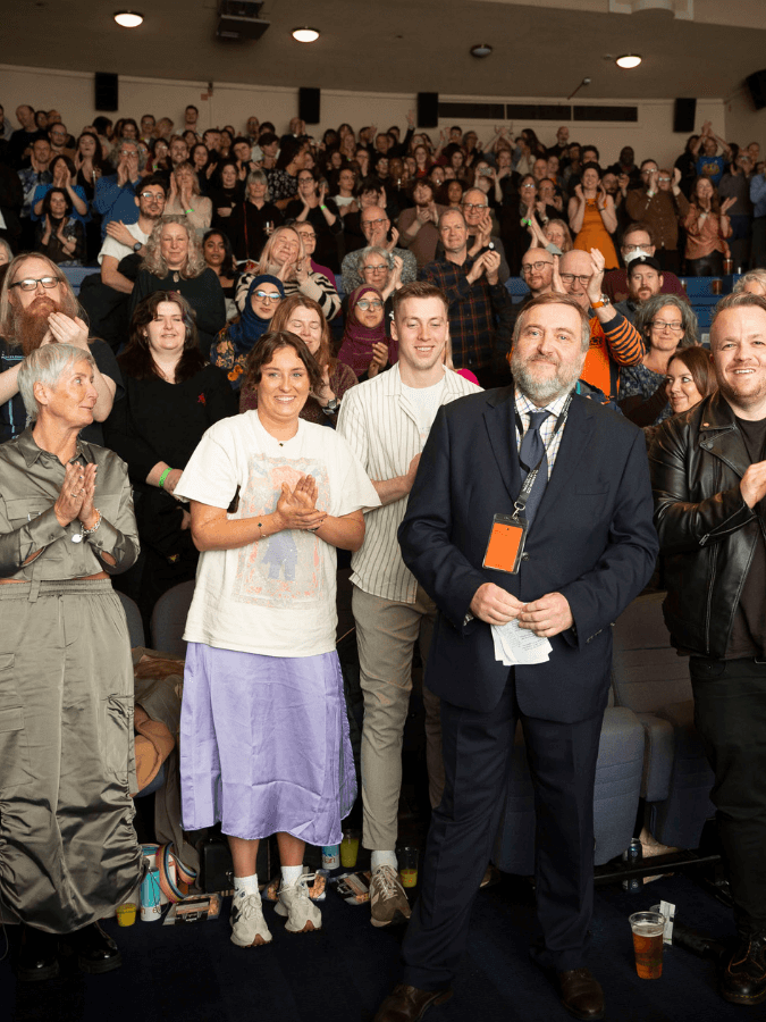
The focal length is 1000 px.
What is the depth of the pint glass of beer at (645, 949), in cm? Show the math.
Opposite edges: (645, 911), (651, 979)
Actual span ≈ 16.1 cm
Span in the image = √((651 - 645)² + (979 - 911)²) = 68 px
Distance = focal length · actual span / span in the image = 1000 · 16.1 / 68 = 236.8 cm
